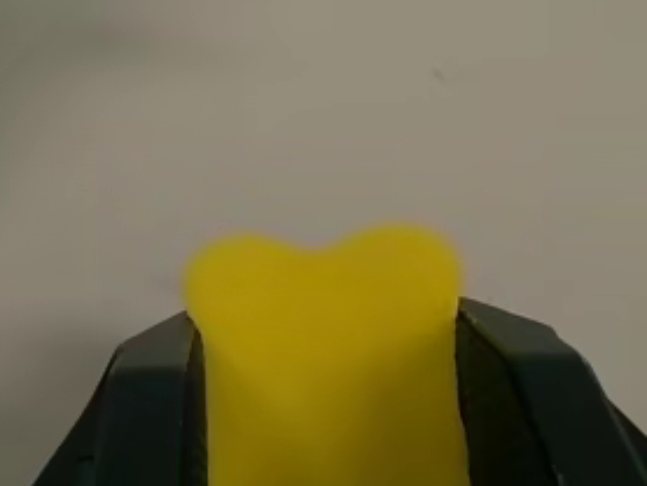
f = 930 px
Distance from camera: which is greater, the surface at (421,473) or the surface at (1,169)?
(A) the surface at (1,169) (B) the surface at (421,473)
(A)
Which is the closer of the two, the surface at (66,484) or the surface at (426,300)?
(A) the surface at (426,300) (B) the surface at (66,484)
(B)
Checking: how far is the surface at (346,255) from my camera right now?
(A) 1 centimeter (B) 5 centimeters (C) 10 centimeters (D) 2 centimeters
(C)
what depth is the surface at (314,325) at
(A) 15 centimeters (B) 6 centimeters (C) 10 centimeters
(C)
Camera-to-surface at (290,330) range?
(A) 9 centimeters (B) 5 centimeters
(A)
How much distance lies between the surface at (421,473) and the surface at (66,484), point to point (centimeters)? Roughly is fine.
4 centimeters
